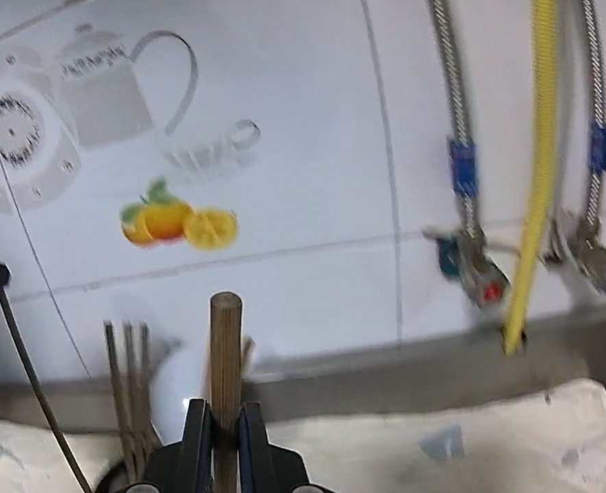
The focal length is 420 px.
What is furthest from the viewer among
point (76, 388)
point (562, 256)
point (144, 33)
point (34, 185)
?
point (76, 388)

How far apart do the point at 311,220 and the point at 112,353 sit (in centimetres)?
20.3

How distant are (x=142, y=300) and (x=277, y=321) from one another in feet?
0.420

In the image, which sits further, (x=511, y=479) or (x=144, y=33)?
(x=511, y=479)

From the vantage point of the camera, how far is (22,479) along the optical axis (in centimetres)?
38.0

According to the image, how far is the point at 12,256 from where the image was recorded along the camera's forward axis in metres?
0.343

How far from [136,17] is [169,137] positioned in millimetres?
103

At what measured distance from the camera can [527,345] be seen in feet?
1.270

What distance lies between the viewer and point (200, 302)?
14.76 inches

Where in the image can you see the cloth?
(459, 464)

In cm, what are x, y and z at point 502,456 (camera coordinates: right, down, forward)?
(21.5, 20.2, 36.1)

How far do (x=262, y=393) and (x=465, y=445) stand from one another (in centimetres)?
21.5

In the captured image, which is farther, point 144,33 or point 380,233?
point 380,233

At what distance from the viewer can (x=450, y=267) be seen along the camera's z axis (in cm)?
36.6

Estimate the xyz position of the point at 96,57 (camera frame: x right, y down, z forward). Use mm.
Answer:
(-154, -156, 283)

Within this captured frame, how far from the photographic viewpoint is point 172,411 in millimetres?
314

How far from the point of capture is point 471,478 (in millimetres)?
349

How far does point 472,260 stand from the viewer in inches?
12.51
